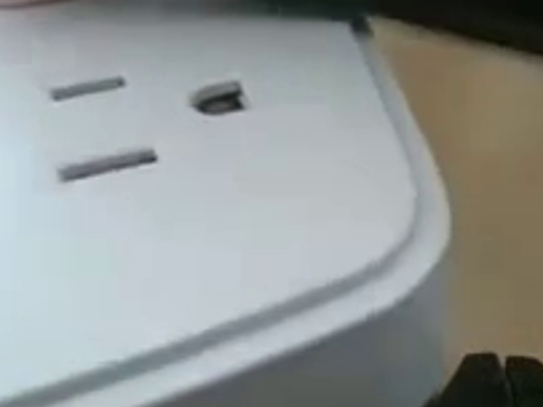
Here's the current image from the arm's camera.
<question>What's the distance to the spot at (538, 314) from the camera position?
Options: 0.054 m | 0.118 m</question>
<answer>0.118 m</answer>
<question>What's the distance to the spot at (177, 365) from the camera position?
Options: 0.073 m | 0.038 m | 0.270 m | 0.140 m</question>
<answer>0.073 m</answer>
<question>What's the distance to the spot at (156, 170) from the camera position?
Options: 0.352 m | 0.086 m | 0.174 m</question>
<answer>0.086 m</answer>
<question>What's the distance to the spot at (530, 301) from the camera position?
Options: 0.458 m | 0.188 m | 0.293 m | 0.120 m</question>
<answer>0.120 m</answer>
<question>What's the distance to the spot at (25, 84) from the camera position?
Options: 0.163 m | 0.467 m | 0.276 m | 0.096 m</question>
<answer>0.096 m</answer>
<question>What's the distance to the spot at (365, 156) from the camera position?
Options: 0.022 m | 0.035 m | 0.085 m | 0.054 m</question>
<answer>0.085 m</answer>
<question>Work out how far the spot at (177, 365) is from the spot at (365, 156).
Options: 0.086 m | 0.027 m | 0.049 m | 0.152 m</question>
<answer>0.027 m</answer>
